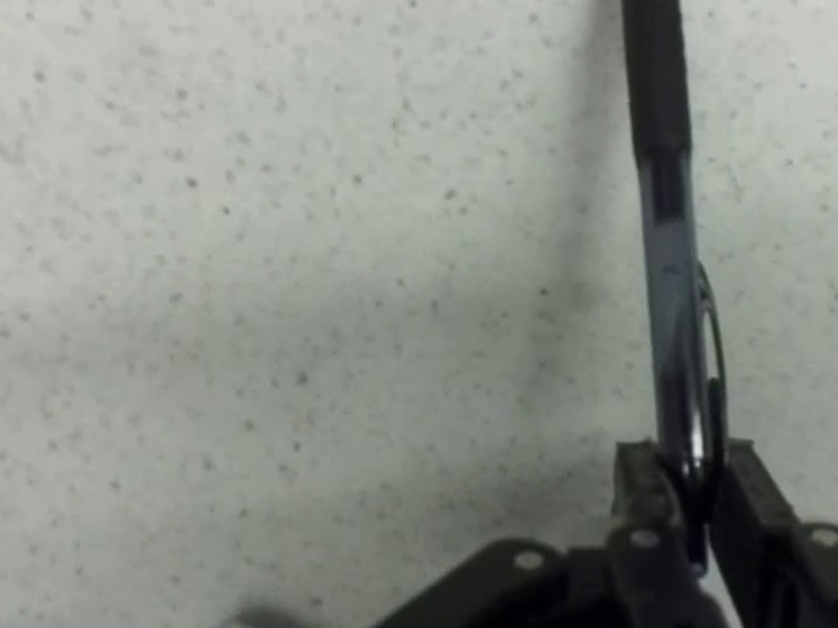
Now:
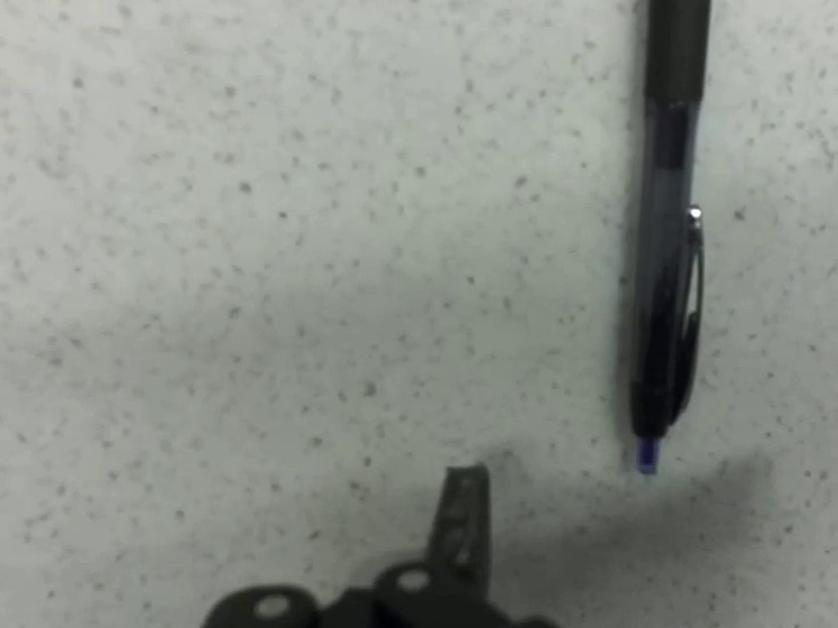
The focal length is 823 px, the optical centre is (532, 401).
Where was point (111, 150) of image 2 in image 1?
[67, 141]
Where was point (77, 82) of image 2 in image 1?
[39, 75]
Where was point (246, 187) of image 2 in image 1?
[192, 183]
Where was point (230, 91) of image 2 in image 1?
[181, 93]
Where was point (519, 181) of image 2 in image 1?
[449, 193]
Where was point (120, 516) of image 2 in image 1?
[57, 483]
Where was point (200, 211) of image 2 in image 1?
[148, 202]
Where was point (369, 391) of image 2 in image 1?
[301, 380]
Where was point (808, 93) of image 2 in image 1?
[719, 131]
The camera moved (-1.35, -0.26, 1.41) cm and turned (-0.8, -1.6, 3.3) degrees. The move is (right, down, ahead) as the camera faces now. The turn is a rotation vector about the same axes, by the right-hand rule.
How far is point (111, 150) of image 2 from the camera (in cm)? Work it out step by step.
In image 1: (67, 141)
Lens distortion: small
Corrected for the turn = (67, 141) rotated by (0.8, 1.6, -3.3) degrees = (81, 159)
Parallax in x = 81 - 111 = -30 px
Pixels from centre = 81 - 532 = -451 px
Depth = (focal length * move right - pixels from centre * move ahead) / parallax = (823 * (-1.35) - (-451) * 1.41) / (-30) = (-1111.05 - (-635.91)) / (-30) = -475.14 / (-30) = 15.8 cm
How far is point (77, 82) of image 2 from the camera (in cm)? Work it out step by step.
In image 1: (39, 75)
Lens distortion: small
Corrected for the turn = (39, 75) rotated by (0.8, 1.6, -3.3) degrees = (49, 95)
Parallax in x = 49 - 77 = -28 px
Pixels from centre = 49 - 532 = -483 px
Depth = (focal length * move right - pixels from centre * move ahead) / parallax = (823 * (-1.35) - (-483) * 1.41) / (-28) = (-1111.05 - (-681.03)) / (-28) = -430.02 / (-28) = 15.4 cm
